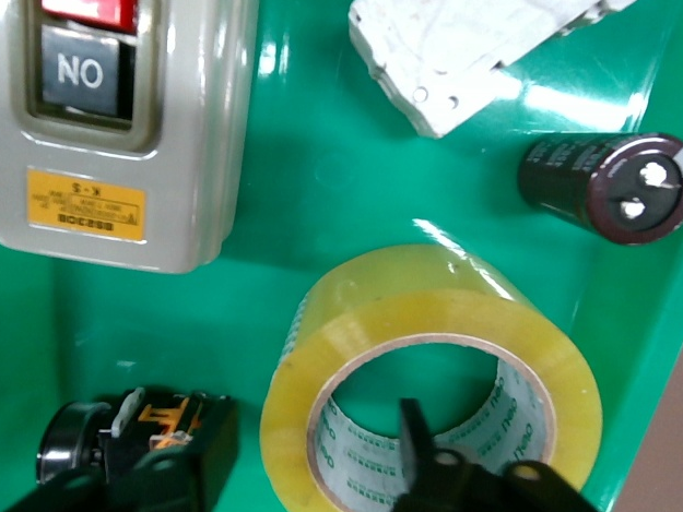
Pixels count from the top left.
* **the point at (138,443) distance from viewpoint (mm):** 162
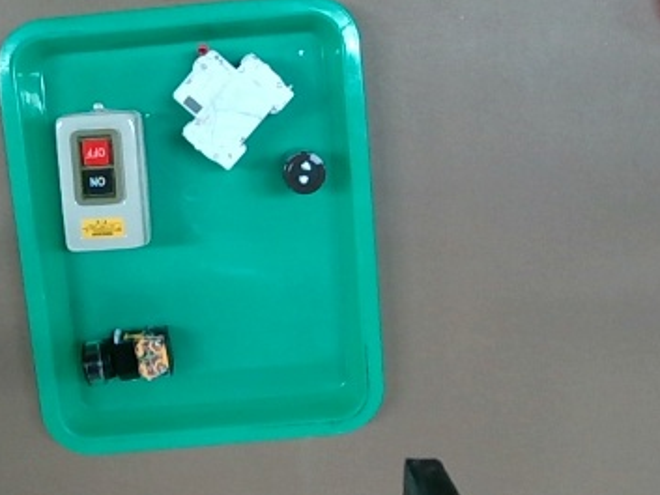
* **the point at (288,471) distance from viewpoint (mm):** 607
